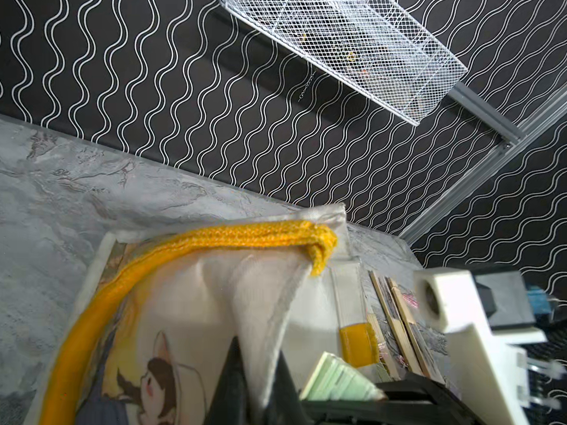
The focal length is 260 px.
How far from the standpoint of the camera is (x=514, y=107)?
0.651m

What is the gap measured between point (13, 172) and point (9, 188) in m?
0.030

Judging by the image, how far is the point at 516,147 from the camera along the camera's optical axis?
27.45 inches

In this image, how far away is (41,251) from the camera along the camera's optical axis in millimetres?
292

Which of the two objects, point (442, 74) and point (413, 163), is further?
point (413, 163)

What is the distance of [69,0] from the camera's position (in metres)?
0.332

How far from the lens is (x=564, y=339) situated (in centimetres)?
15.3

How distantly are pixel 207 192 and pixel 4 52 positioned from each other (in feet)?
1.225

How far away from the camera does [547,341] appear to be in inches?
5.94

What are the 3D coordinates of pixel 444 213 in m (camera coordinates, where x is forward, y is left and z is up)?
(0.816, -0.469, 0.002)

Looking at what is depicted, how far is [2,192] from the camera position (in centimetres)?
30.7

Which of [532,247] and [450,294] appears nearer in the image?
[450,294]

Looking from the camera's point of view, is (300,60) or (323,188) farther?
(323,188)

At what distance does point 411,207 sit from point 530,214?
248 mm

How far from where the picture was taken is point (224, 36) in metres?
0.414

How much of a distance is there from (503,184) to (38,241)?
3.162ft

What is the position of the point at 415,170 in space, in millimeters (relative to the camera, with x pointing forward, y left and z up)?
(723, -347, 107)

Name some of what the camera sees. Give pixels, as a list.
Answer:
- yellow handle (134, 268)
